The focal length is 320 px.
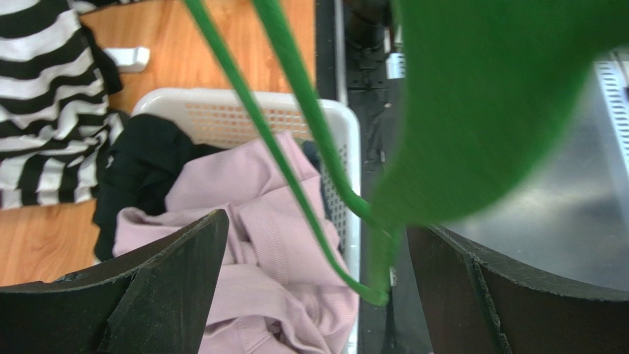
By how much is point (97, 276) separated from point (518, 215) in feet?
1.756

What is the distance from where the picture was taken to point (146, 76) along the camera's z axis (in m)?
0.496

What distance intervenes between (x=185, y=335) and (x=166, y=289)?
0.024 meters

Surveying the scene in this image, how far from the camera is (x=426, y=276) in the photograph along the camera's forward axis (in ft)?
0.401

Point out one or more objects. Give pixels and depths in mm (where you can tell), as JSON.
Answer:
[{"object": "green hanger", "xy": [302, 85]}, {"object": "dark garment", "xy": [140, 169], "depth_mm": 356}]

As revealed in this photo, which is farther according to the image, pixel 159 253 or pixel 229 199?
pixel 229 199

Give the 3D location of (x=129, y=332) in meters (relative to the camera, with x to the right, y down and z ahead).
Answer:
(-0.043, 0.035, 0.072)

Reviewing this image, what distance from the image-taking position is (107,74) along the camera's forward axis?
16.29 inches

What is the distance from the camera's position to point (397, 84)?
0.522m

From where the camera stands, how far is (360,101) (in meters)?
0.512

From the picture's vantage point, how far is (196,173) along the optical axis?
1.122 feet

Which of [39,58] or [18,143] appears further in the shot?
[18,143]

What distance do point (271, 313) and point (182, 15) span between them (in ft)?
1.694

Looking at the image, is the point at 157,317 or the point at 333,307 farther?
the point at 333,307

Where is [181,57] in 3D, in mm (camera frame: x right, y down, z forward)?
(-223, -198, 512)

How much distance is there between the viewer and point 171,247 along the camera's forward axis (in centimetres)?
9.6

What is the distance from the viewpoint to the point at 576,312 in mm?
52

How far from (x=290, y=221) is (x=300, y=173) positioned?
87 millimetres
